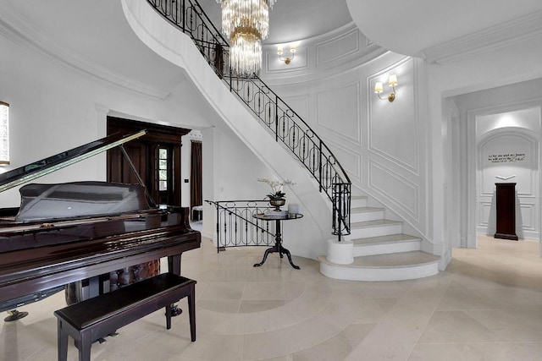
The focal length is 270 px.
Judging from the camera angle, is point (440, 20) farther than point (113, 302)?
Yes

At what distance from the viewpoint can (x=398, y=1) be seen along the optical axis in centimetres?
277

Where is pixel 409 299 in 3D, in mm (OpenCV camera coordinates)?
(1479, 1275, 2861)

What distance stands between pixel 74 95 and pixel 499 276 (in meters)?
6.09

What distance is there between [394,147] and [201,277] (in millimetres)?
3662

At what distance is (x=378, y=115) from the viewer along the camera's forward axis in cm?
477

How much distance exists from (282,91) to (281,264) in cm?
379

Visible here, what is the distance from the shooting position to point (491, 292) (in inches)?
119

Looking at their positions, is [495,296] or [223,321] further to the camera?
[495,296]

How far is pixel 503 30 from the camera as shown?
3.09 metres

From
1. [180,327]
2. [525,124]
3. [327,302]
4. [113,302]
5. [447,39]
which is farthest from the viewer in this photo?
[525,124]

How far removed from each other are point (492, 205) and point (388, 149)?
11.0 ft

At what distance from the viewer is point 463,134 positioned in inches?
198

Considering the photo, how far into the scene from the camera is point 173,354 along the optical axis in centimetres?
195

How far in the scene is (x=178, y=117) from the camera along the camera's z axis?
196 inches

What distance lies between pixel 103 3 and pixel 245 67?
1.66 metres

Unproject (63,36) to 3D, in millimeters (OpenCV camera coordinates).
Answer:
(-2284, -1582, 2943)

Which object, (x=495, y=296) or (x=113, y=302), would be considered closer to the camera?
(x=113, y=302)

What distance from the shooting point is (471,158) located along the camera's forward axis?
5027mm

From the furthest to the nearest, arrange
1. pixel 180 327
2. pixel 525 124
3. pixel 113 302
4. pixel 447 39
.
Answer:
pixel 525 124 > pixel 447 39 > pixel 180 327 > pixel 113 302

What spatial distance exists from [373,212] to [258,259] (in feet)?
6.71

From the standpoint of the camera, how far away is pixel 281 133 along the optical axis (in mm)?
5785

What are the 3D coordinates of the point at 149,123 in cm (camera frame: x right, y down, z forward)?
(-278, -130, 612)
